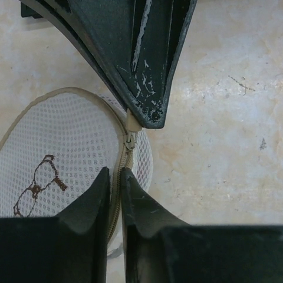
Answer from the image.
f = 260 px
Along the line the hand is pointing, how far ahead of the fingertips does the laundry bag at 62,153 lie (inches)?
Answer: about 1.3in
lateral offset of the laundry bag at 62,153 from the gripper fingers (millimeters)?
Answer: 40mm to the left
